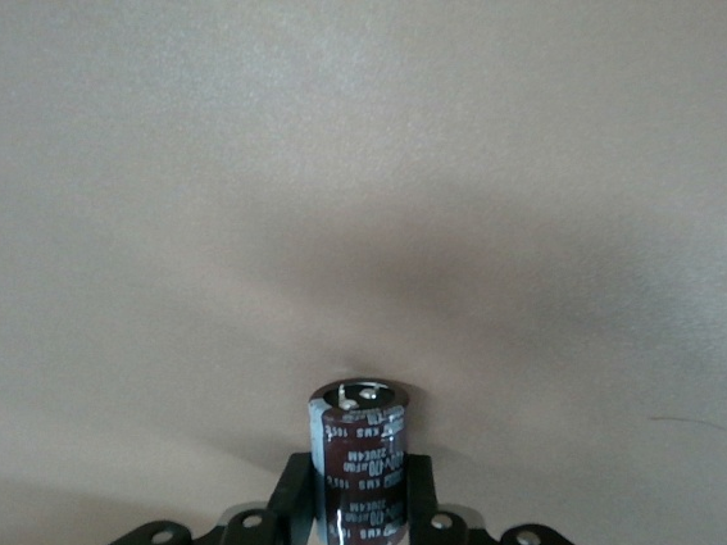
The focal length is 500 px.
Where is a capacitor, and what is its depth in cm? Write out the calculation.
Location: (355, 413)
Opposite edges: (314, 468), (403, 468)
Size in pixels = 403 - 314 = 89 px
Physical size ~ 2.6 cm
Depth = focal length * physical size / size in pixels = 500 * 2.6 / 89 = 14.6 cm
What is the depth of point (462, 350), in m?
0.160
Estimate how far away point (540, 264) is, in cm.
15.1
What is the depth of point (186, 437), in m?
0.174
